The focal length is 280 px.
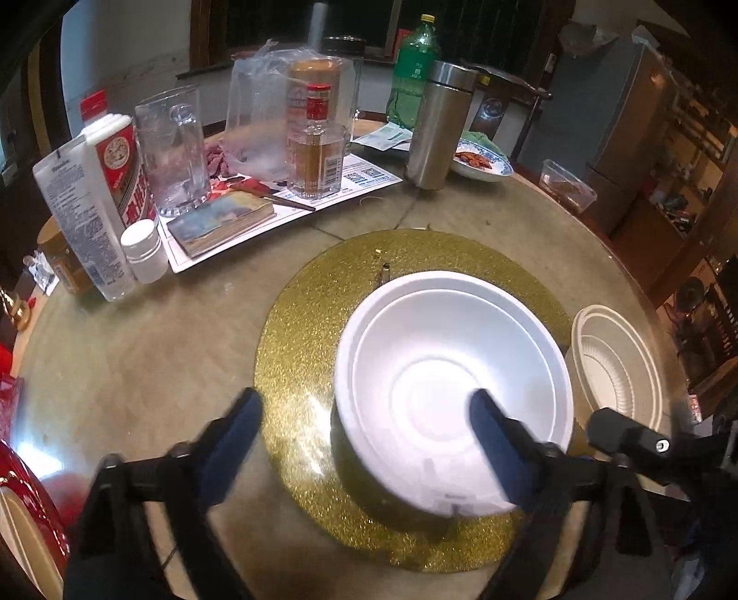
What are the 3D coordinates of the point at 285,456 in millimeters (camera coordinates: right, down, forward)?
(-51, 91, 159)

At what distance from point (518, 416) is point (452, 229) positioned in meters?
0.261

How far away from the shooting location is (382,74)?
98.8cm

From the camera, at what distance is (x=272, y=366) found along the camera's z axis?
0.193m

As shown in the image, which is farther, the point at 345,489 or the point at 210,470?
the point at 345,489

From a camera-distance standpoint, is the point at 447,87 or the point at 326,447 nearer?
the point at 326,447

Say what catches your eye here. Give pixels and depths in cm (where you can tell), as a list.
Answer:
- steel flask [438, 125]: 29.4 cm
- white foam bowl [455, 388]: 19.4 cm
- red plate [28, 503]
- small plastic box [568, 185]: 50.8 cm
- glass mug [173, 153]
- book [222, 222]: 24.1 cm

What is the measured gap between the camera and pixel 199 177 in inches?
9.28

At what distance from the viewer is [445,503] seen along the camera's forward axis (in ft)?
0.330

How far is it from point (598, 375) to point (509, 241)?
22.6 centimetres

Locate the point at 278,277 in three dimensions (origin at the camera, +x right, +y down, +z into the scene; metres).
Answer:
(-0.085, -0.034, 0.265)

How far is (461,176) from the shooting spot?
457 mm

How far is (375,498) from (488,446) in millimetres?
98

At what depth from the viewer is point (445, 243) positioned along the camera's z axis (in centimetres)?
29.7

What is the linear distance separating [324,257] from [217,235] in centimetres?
10.7

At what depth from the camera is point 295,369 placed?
0.194 meters

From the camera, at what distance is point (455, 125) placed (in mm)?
294
